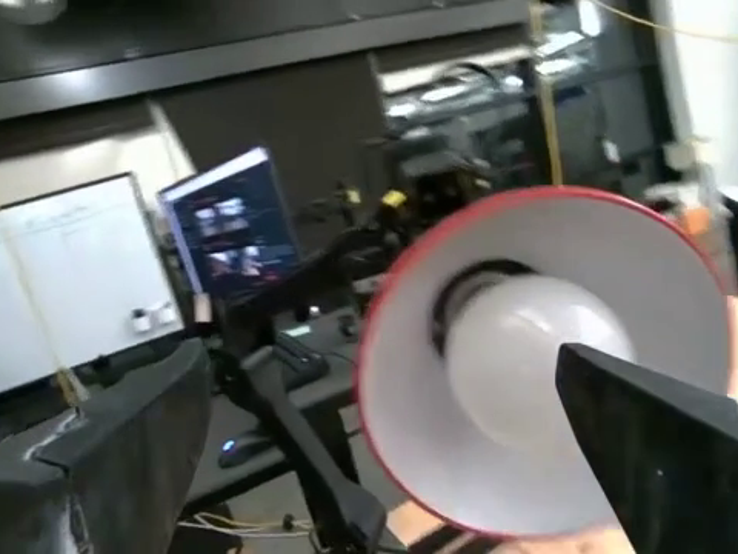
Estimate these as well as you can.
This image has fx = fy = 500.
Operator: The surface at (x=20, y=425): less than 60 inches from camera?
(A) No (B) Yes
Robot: A
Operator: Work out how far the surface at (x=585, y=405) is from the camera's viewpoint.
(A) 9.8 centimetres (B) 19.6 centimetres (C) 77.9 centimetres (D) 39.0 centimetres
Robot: A
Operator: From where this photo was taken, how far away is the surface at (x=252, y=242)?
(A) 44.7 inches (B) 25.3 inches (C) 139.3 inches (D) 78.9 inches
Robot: A
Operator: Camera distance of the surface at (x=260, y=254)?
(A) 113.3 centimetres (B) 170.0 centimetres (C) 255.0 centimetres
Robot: A
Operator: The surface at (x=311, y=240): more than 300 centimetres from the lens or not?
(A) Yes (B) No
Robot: B
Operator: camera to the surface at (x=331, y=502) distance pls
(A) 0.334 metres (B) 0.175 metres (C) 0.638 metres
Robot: C
